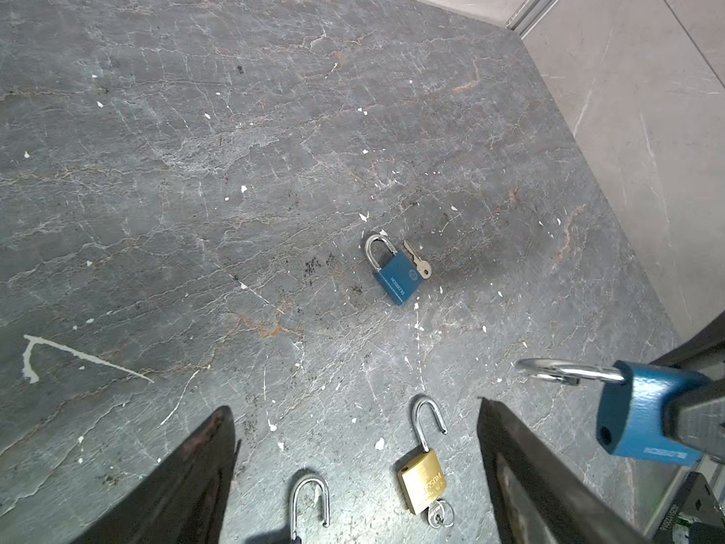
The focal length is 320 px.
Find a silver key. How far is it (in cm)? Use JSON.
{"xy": [423, 267], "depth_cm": 31.9}
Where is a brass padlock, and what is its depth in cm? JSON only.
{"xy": [423, 482], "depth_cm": 23.7}
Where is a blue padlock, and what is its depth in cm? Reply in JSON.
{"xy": [397, 276], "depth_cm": 28.5}
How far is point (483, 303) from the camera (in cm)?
34.1
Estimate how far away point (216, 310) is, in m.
0.223
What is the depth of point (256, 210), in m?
0.262
